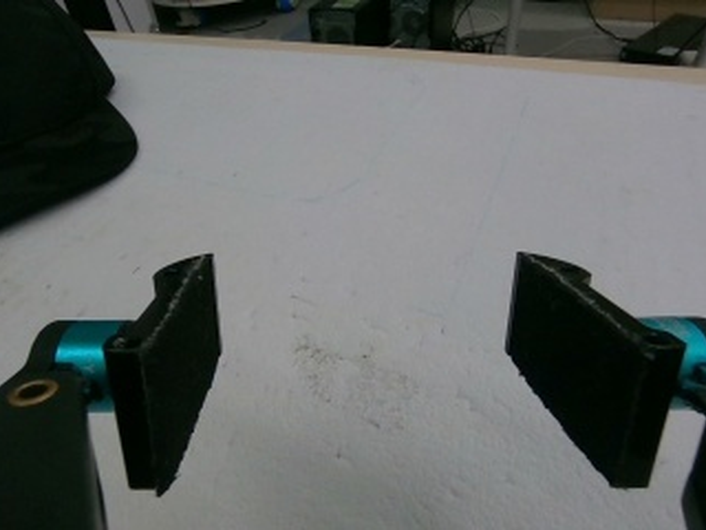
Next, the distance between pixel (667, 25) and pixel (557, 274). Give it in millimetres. 2305 millimeters
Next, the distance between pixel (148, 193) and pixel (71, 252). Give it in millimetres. 60 millimeters
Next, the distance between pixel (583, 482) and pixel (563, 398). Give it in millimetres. 82 millimeters
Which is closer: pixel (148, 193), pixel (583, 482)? Pixel (583, 482)
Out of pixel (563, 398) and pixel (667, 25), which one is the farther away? Pixel (667, 25)
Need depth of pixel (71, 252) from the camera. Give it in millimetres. 247 millimeters
